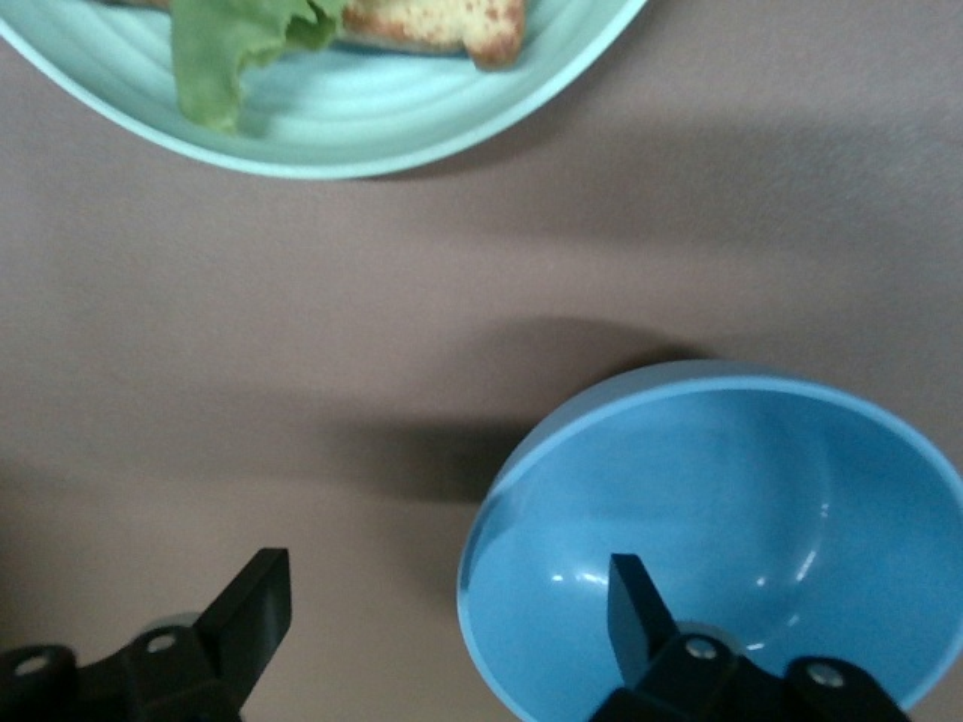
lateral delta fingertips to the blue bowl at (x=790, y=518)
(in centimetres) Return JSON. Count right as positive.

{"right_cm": 11.2}

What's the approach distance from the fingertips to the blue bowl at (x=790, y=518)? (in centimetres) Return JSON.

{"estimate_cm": 3.1}

